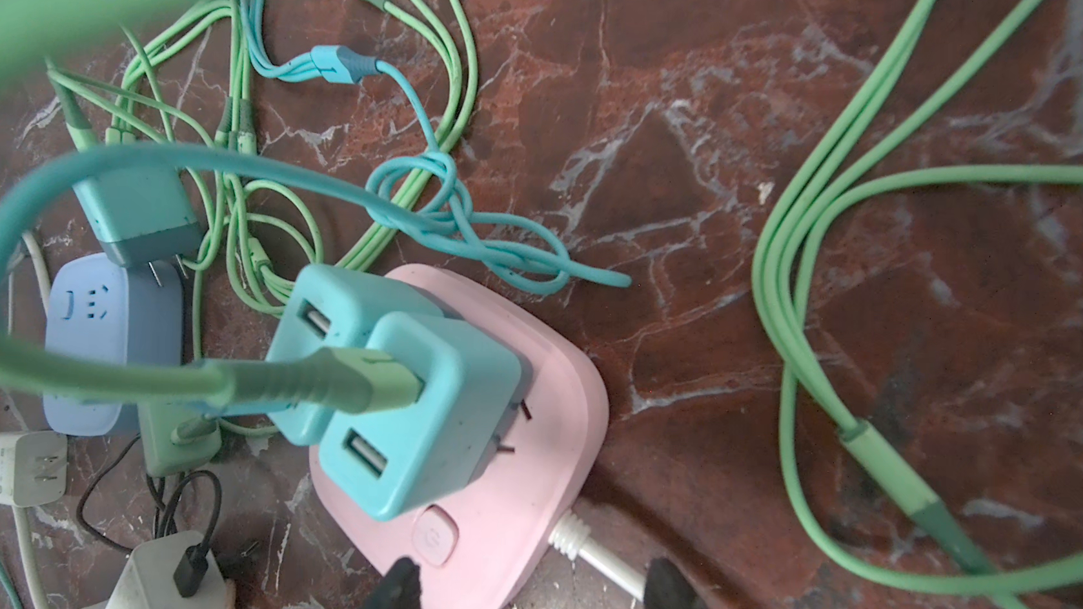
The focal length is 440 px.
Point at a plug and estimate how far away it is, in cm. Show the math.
Pixel: (24, 457)
Edges: (22, 432), (22, 506)
Apparent size = 506 - 432 = 74 px
Real size ~ 4.7 cm
Depth = focal length * real size / apparent size = 440 * 4.7 / 74 = 27.9 cm
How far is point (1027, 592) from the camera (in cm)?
10.7
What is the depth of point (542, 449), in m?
0.131
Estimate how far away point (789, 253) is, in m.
0.129
